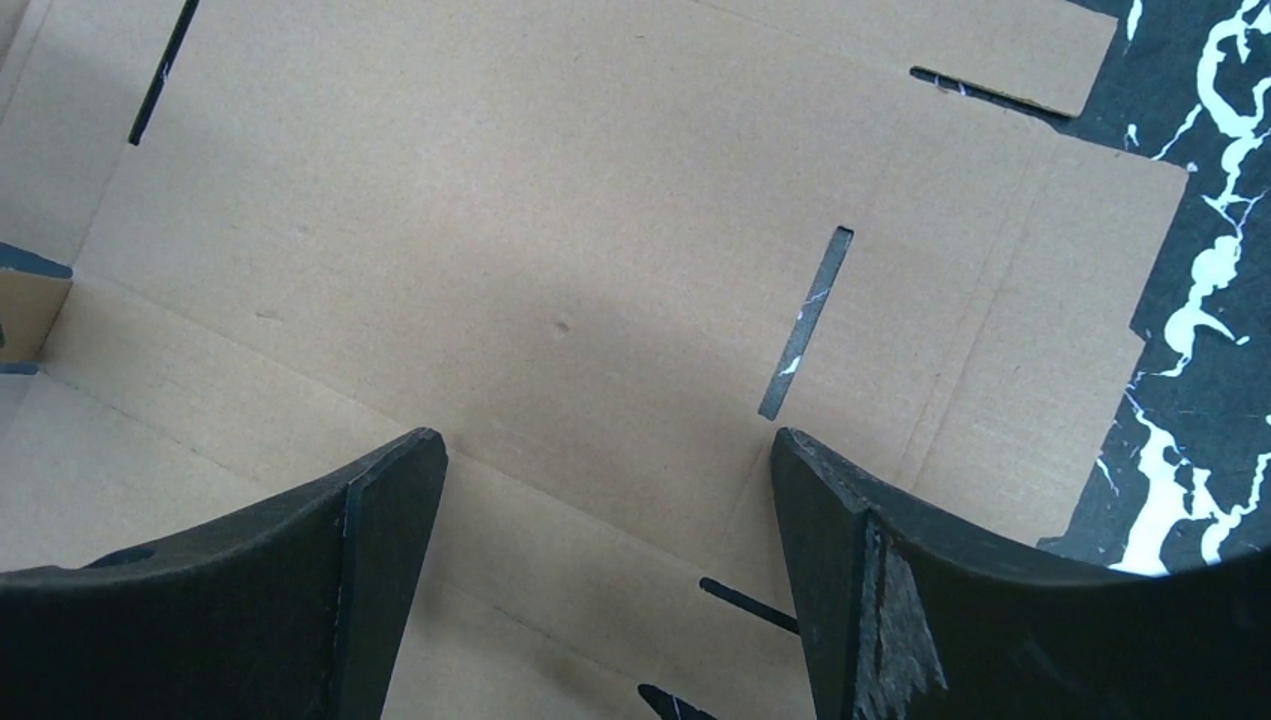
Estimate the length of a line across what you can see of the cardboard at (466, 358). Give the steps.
Real size ≈ 28.6 cm
Edge pixels: (44, 358), (1135, 358)
Size in the image = 1135 − 44 = 1091 px
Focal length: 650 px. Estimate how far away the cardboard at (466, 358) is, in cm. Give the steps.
Distance = focal length × real size / size in the image = 650 × 28.6 / 1091 = 17.0 cm
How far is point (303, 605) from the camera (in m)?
0.086
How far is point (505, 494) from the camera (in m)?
0.163
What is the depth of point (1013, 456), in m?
0.147
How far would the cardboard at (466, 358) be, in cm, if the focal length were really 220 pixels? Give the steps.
Distance = focal length × real size / size in the image = 220 × 28.6 / 1091 = 5.8 cm
